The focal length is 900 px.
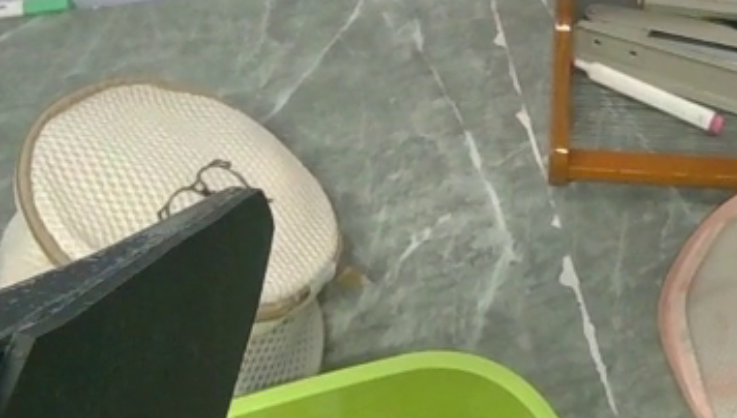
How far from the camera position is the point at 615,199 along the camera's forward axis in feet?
1.79

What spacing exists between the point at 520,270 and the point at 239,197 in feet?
1.31

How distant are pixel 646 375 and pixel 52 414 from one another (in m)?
0.43

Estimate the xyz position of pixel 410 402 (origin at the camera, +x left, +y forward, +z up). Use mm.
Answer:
(-22, 432, -89)

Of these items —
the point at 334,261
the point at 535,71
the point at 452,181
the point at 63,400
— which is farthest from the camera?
the point at 535,71

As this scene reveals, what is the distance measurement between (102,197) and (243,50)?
9.17 inches

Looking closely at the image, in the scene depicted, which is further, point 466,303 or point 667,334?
point 466,303

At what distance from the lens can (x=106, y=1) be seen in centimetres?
69.4

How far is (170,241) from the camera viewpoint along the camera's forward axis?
122 millimetres

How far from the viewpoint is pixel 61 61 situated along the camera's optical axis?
66.2cm

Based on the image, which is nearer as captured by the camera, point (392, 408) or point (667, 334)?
point (392, 408)

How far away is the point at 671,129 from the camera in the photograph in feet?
1.84

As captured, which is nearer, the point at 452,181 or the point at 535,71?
the point at 452,181

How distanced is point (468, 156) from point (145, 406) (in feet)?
1.56

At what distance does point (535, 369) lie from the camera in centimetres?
49.4

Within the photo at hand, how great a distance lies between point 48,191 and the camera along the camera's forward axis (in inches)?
17.14

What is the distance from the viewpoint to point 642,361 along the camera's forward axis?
0.49 meters

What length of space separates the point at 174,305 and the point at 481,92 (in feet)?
1.66

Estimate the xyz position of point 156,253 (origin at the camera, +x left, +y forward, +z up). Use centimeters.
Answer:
(2.5, 11.7, -0.5)

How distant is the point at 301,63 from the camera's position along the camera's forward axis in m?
0.64

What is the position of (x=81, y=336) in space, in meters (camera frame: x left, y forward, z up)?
(0.028, 0.100, -0.013)

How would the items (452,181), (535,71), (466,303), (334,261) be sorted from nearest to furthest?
1. (334,261)
2. (466,303)
3. (452,181)
4. (535,71)

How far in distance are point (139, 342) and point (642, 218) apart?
467 mm
